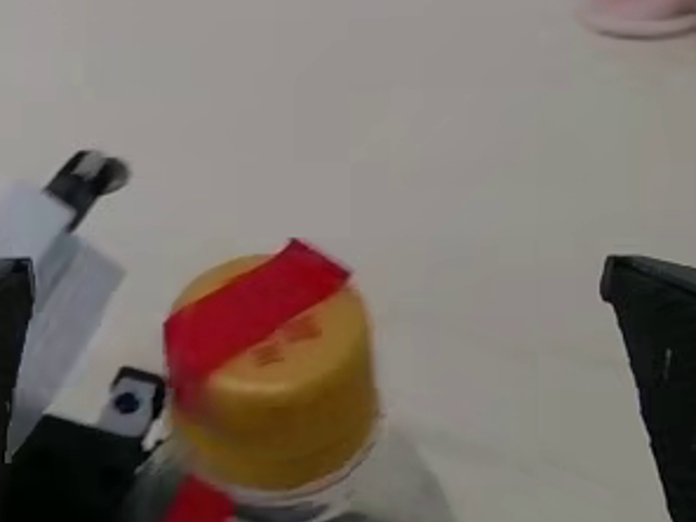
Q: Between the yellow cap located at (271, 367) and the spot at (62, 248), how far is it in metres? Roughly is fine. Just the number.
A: 0.07
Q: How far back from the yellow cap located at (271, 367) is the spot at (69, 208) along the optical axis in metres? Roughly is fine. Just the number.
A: 0.06
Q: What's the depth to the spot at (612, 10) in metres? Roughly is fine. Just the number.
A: 0.51
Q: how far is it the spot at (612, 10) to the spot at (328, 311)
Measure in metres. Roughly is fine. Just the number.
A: 0.43
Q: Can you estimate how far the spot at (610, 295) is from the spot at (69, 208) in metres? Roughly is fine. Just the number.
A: 0.11
